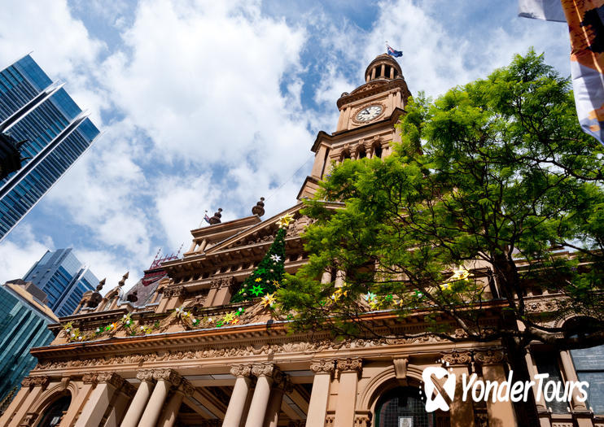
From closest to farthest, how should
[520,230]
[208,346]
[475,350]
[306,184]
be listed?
[520,230] → [475,350] → [208,346] → [306,184]

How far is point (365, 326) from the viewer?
13.1 meters

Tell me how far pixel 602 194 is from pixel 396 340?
852 centimetres

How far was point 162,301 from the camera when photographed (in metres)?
28.9

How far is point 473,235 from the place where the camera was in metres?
12.4

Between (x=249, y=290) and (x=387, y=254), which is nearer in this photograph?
(x=387, y=254)

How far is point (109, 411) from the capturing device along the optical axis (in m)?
20.5

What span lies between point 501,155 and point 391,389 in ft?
31.0

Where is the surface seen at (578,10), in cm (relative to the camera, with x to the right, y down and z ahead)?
(487, -357, 719)

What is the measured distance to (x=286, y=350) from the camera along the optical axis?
56.9 ft

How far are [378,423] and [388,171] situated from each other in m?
9.16

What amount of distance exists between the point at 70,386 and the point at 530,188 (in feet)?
79.6

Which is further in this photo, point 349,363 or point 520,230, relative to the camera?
point 349,363

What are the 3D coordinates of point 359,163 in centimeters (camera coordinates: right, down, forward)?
(179, -158, 1273)

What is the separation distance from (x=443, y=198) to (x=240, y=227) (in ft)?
72.0

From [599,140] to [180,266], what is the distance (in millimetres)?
27796

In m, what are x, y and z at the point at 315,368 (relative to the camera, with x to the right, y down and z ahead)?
(0.53, 6.06, 15.99)

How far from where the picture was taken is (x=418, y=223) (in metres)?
12.3

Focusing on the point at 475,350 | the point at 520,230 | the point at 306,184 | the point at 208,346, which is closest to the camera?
the point at 520,230

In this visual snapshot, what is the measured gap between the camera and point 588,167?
9.80 metres

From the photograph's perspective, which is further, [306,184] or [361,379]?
[306,184]

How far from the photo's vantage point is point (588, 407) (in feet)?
44.9

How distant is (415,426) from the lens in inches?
552
